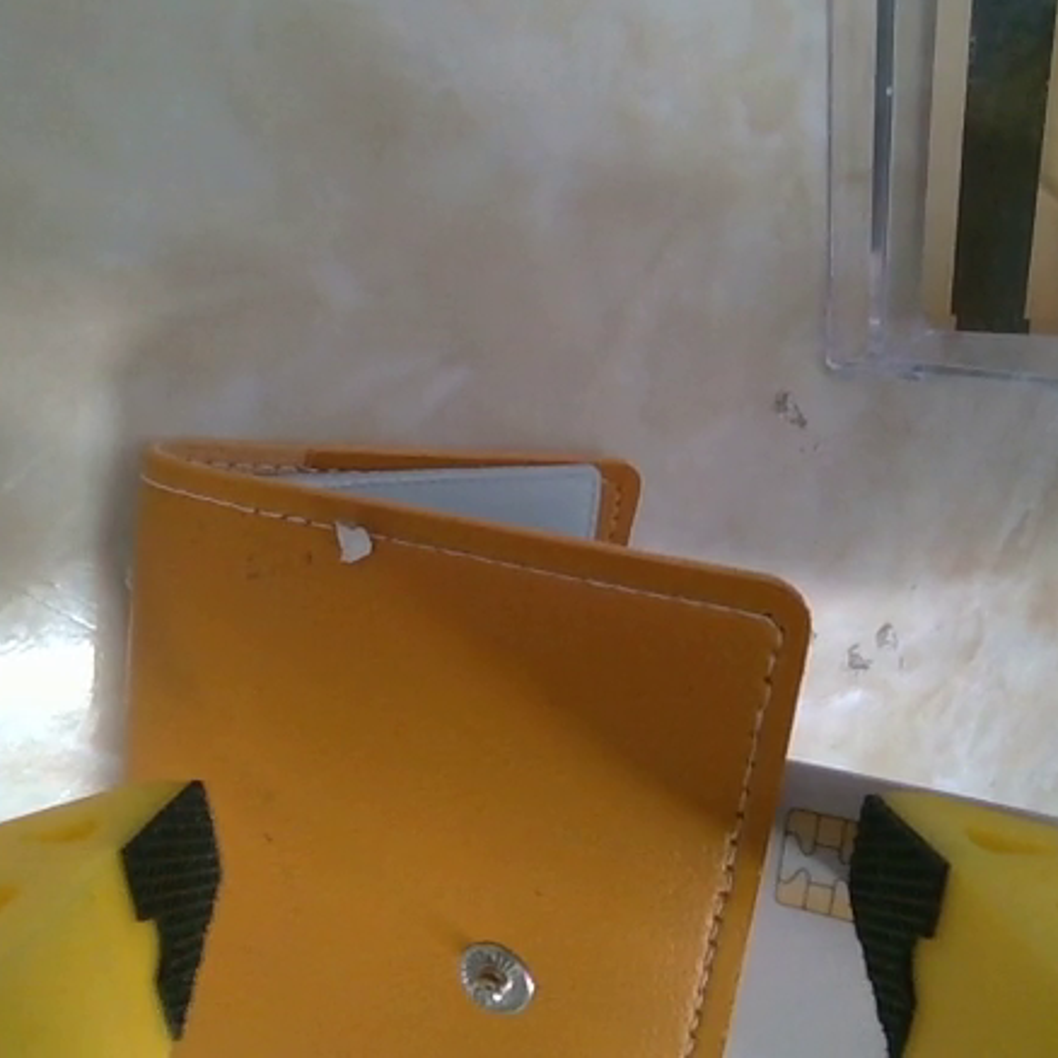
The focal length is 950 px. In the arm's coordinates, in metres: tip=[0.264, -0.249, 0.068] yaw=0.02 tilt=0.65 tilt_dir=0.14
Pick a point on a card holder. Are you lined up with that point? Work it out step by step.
Card holder: pixel (450, 723)
Spot straight below the gripper: (498, 798)
Error right in the picture ≈ -0.002 m
Error up in the picture ≈ 0.006 m
Picture right, in the arm's axes = (cos(yaw), sin(yaw)) = (cos(0.02), sin(0.02)) = (1.000, 0.020)
Picture up, in the arm's axes = (-sin(yaw), cos(yaw)) = (-0.020, 1.000)
Move = error right × picture right + error up × picture up = -0.002 × (1.000, 0.020) + 0.006 × (-0.020, 1.000) = (-0.002, 0.006) m
New position = tip + move = (0.264, -0.249) + (-0.002, 0.006) = (0.262, -0.243) m
Length of the move = √((-0.002)² + 0.006²) = 0.006 m
Lined up (within 0.02 m)? 0.006 < 0.02, so yes
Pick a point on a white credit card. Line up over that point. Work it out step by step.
White credit card: pixel (815, 878)
Spot straight below the gripper: (498, 798)
Error right in the picture ≈ 0.023 m
Error up in the picture ≈ -0.007 m
Picture right, in the arm's axes = (cos(yaw), sin(yaw)) = (cos(0.02), sin(0.02)) = (1.000, 0.020)
Picture up, in the arm's axes = (-sin(yaw), cos(yaw)) = (-0.020, 1.000)
Move = error right × picture right + error up × picture up = 0.023 × (1.000, 0.020) + (-0.007) × (-0.020, 1.000) = (0.023, -0.007) m
New position = tip + move = (0.264, -0.249) + (0.023, -0.007) = (0.287, -0.256) m
Length of the move = √(0.023² + (-0.007)²) = 0.024 m
Already lined up (within 0.02 m)? 0.024 ≥ 0.02, so no
